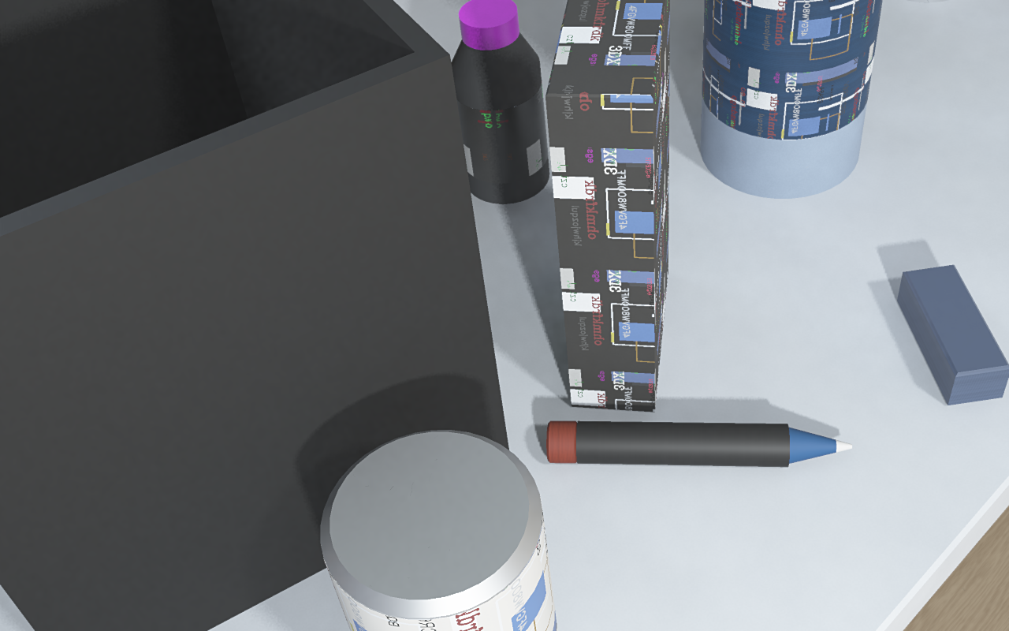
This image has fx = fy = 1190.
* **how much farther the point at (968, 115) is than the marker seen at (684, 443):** 0.163 m
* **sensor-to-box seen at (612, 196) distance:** 0.460 m
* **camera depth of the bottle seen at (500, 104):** 0.615 m
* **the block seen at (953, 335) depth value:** 0.537 m
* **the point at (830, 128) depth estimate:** 0.615 m
